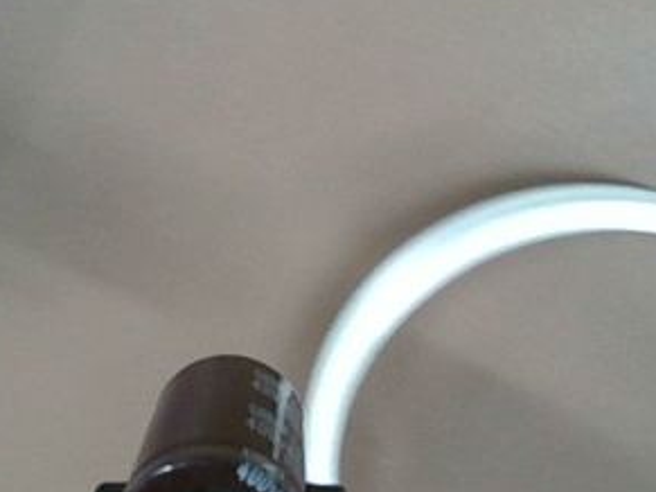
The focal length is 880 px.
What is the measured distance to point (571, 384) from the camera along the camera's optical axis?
0.27 metres

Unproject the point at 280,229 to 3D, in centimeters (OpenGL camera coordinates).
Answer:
(-1.4, 0.5, -25.9)

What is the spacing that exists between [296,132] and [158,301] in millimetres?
67

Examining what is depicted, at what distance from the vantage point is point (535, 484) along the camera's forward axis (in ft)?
0.91

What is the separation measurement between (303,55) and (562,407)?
0.13 metres

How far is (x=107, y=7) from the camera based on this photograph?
9.58 inches

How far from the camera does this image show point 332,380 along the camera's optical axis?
245mm

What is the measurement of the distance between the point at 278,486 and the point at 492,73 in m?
0.15

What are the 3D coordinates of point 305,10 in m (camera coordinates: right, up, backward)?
(-0.007, 0.066, -0.243)

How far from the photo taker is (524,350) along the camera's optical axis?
266 mm

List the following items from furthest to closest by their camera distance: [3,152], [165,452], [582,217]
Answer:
[3,152], [582,217], [165,452]

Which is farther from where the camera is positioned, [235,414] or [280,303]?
[280,303]

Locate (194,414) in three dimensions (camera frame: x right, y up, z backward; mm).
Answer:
(-22, -28, -144)

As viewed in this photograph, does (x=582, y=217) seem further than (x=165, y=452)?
Yes

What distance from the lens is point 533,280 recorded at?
260 millimetres

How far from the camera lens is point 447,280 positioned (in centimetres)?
26.1

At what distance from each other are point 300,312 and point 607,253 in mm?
91

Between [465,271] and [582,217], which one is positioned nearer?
[582,217]

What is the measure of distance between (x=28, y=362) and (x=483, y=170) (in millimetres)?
153

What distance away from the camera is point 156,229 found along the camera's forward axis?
26.0cm

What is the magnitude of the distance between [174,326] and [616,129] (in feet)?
0.46

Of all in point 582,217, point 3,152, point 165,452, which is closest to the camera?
point 165,452

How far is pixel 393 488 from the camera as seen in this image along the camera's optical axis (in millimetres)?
279
